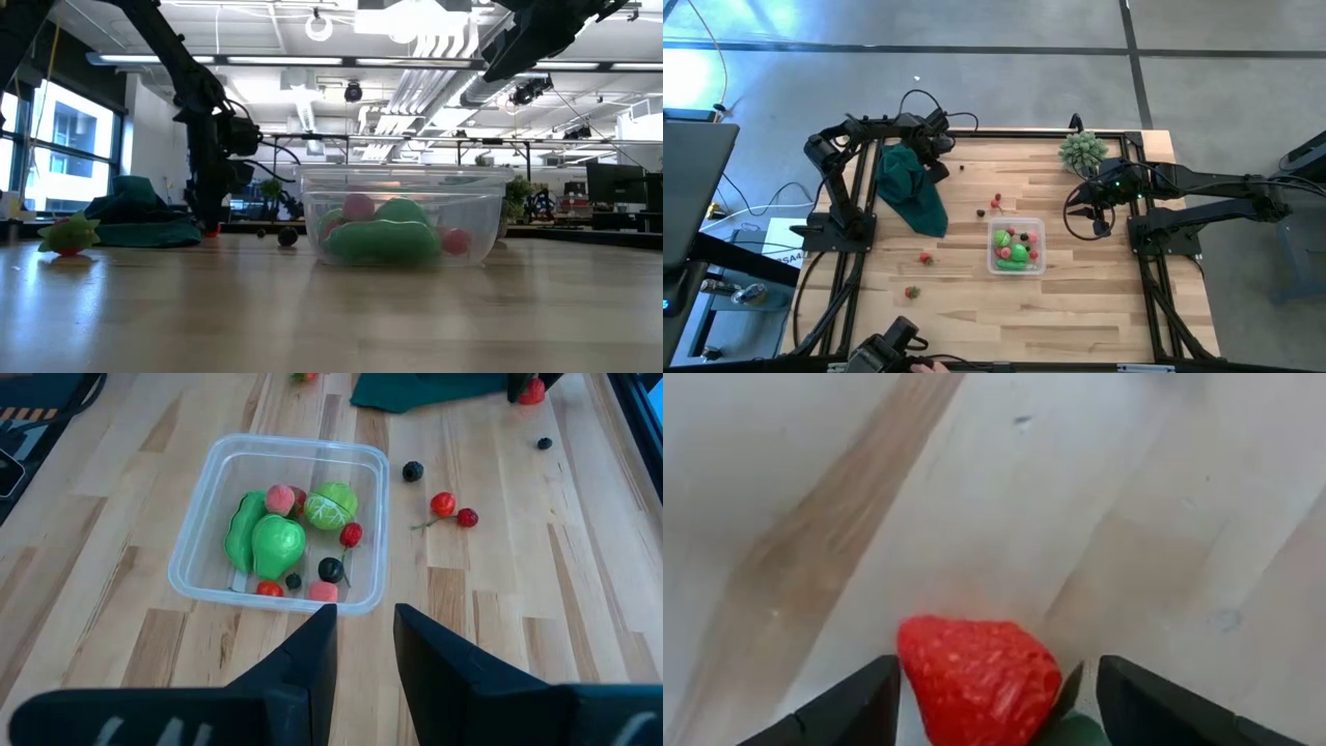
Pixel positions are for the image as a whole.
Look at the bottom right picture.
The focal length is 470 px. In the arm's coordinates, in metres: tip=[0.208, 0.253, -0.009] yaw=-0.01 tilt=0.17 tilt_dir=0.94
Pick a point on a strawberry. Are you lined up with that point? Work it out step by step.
Strawberry: at (978, 687)
Going straight down, the gripper lands at: (1008, 679)
Error right in the picture ≈ -0.010 m
Error up in the picture ≈ 0.006 m
Picture right, in the arm's axes = (cos(yaw), sin(yaw)) = (cos(-0.01), sin(-0.01)) = (1.000, -0.010)
Picture up, in the arm's axes = (-sin(yaw), cos(yaw)) = (0.010, 1.000)
Move = error right × picture right + error up × picture up = -0.010 × (1.000, -0.010) + 0.006 × (0.010, 1.000) = (-0.010, 0.006) m
Target = tip + move = (0.208, 0.253) + (-0.010, 0.006) = (0.198, 0.259) m
Length of the move = √((-0.010)² + 0.006²) = 0.012 m
Lined up (within 0.02 m)? 0.012 < 0.02, so yes
